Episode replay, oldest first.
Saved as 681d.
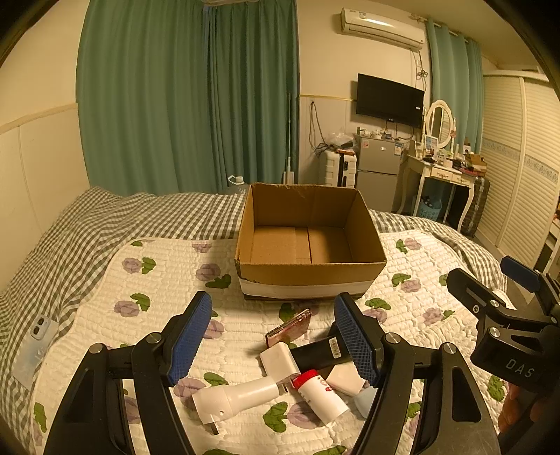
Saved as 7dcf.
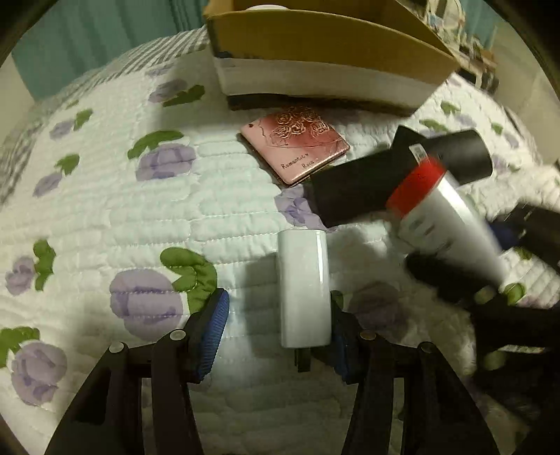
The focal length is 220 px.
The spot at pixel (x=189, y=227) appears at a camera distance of 12.6cm.
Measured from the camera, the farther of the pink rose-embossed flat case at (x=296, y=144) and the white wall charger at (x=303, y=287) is the pink rose-embossed flat case.
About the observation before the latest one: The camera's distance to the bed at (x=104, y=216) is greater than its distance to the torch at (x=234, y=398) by 27.8cm.
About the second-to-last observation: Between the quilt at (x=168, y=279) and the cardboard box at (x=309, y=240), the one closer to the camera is the quilt.
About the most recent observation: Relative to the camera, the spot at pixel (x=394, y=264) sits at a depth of 12.8cm.
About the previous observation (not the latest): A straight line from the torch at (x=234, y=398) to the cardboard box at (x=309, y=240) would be 33.2cm long.
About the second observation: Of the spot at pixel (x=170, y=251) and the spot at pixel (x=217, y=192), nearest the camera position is the spot at pixel (x=170, y=251).
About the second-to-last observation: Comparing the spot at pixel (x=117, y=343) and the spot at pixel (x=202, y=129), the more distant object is the spot at pixel (x=202, y=129).
